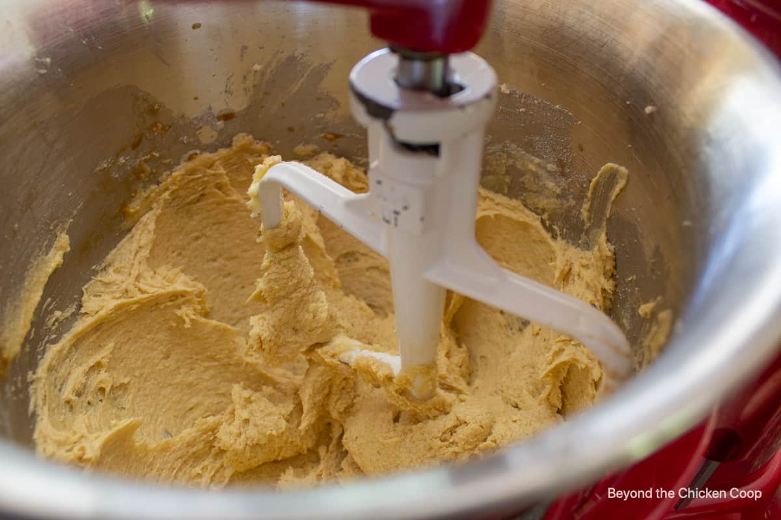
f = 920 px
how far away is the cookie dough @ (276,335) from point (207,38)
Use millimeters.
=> 96 mm
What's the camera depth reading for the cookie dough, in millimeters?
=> 287 mm
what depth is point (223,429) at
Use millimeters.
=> 290 mm
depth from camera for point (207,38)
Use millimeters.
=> 290 mm
